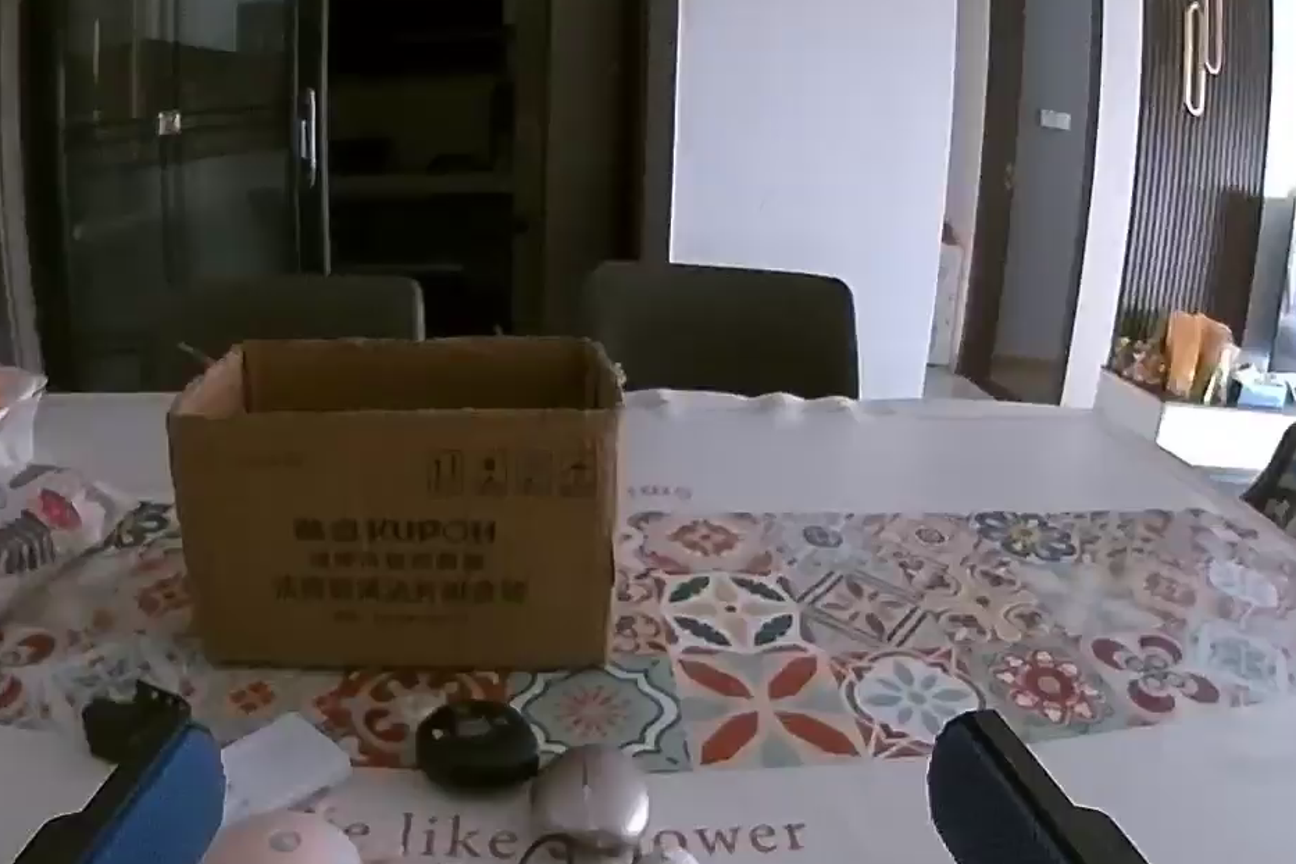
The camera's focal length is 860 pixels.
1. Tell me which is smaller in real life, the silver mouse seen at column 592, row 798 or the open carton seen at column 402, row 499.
The silver mouse.
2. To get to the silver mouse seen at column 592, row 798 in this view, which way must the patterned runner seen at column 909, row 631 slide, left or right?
Left.
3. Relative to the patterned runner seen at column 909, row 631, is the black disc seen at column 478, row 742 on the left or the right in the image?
Left.
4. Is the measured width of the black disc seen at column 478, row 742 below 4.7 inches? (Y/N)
Y.
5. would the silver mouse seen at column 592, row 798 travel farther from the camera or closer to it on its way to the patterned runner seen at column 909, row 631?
Farther.
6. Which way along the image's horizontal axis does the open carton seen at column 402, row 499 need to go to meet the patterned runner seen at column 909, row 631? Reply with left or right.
Right.
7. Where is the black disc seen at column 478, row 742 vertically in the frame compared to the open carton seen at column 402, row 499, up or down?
Down.
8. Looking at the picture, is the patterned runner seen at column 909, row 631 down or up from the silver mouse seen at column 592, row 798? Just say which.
Up.
